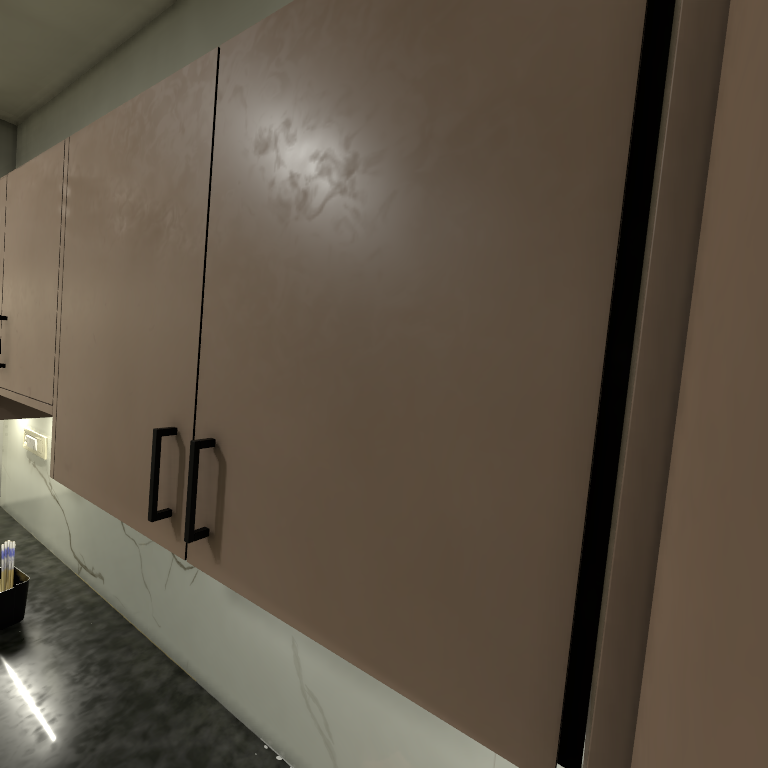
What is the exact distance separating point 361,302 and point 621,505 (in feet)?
0.816

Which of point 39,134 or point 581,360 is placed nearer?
point 581,360

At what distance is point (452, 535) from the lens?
11.66 inches

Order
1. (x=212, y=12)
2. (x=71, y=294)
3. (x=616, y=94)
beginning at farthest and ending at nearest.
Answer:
(x=212, y=12), (x=71, y=294), (x=616, y=94)

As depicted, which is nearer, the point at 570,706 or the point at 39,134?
the point at 570,706

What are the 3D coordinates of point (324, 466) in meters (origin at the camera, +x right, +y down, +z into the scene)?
(-0.058, 0.081, 0.366)

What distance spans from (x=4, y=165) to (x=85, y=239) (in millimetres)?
1940

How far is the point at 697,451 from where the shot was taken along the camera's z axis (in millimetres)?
133

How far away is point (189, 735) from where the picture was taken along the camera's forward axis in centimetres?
87.5

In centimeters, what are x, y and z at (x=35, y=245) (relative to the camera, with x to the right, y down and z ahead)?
(-73.2, -29.1, 78.7)

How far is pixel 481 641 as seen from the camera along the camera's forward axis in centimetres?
28.3

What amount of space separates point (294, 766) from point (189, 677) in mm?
396

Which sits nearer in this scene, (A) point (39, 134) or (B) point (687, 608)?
(B) point (687, 608)

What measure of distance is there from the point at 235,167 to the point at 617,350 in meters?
0.446

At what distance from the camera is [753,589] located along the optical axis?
0.240 feet

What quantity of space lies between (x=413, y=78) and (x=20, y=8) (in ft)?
5.628

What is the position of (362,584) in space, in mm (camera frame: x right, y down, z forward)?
(-20, 183, 341)

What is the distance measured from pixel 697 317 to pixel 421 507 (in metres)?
0.224

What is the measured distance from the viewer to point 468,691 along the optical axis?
28.9 centimetres

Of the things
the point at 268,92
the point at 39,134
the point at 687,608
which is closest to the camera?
the point at 687,608

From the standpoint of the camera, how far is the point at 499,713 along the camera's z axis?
276mm

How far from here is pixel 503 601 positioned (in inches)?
10.83

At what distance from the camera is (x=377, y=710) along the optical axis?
711 millimetres
